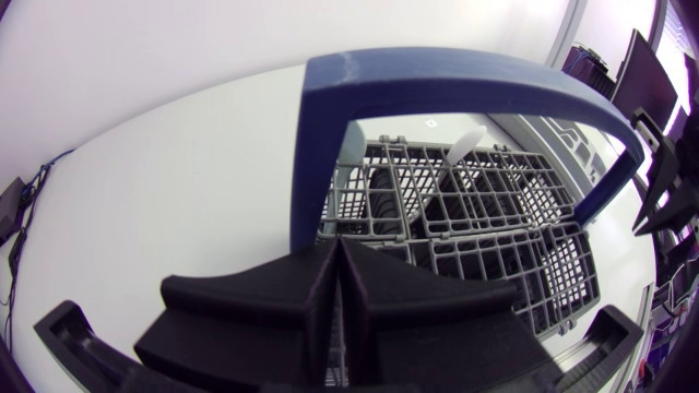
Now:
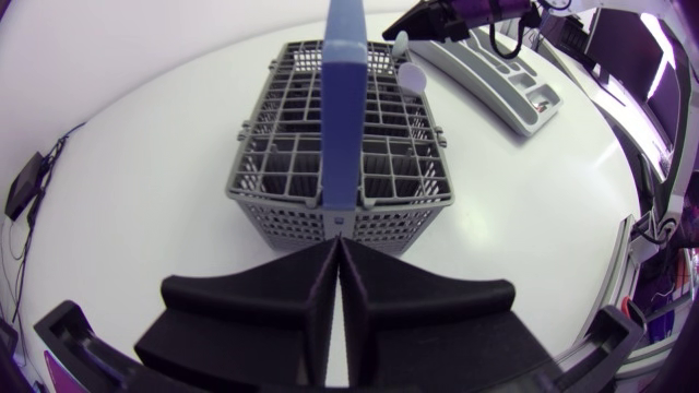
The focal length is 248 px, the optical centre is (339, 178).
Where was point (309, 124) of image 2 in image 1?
hidden
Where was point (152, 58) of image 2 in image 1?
[159, 78]
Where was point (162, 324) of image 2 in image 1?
on the gripper
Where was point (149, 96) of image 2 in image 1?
[153, 133]
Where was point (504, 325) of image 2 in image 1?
on the gripper
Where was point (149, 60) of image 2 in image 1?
[155, 81]
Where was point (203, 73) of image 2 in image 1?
[230, 112]
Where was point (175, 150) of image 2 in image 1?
[201, 242]
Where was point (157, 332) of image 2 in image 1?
on the gripper
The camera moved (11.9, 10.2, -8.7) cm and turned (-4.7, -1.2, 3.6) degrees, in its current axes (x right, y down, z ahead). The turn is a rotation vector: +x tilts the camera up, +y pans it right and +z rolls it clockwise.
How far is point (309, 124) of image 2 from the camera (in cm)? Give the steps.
Match in image 1: hidden, so can't triangulate
Estimated depth ≈ 19.4 cm
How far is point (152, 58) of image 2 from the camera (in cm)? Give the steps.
Match in image 1: (159, 78)
Lens distortion: too large to triangulate
Estimated depth ≈ 42.4 cm
